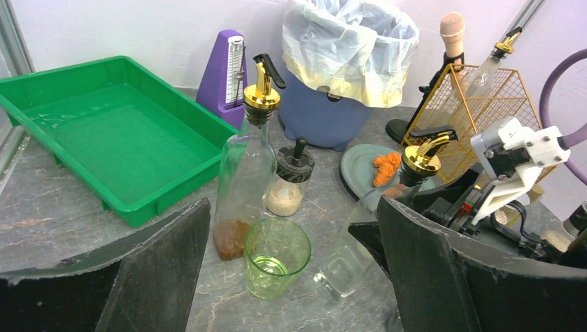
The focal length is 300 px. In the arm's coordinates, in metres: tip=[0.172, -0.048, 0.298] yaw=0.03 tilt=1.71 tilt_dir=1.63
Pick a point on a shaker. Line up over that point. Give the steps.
Shaker: at (296, 162)
Going straight down, the gripper lands: below the image
Gap right in the image ≈ 0.046 m
Gap up in the image ≈ 0.246 m
Image right, in the arm's axes = (cos(yaw), sin(yaw)) = (cos(0.03), sin(0.03)) = (1.000, 0.030)
Image up, in the arm's axes = (-sin(yaw), cos(yaw)) = (-0.030, 1.000)
Move = gap right × image right + gap up × image up = 0.046 × (1.000, 0.030) + 0.246 × (-0.030, 1.000) = (0.039, 0.247) m
New position = tip + move = (0.172, -0.048) + (0.039, 0.247) = (0.211, 0.199) m
Distance to move = √(0.039² + 0.247²) = 0.250 m
Lined up to begin with (within 0.02 m)? 0.250 ≥ 0.02, so no
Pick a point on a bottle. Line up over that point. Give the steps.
Bottle: at (247, 162)
Going straight down, the gripper lands: below the image
Gap right in the image ≈ -0.026 m
Gap up in the image ≈ 0.141 m
Image right, in the arm's axes = (cos(yaw), sin(yaw)) = (cos(0.03), sin(0.03)) = (1.000, 0.030)
Image up, in the arm's axes = (-sin(yaw), cos(yaw)) = (-0.030, 1.000)
Move = gap right × image right + gap up × image up = -0.026 × (1.000, 0.030) + 0.141 × (-0.030, 1.000) = (-0.030, 0.140) m
New position = tip + move = (0.172, -0.048) + (-0.030, 0.140) = (0.142, 0.092) m
Distance to move = √((-0.030)² + 0.140²) = 0.143 m
Lined up to begin with (within 0.02 m)? 0.143 ≥ 0.02, so no
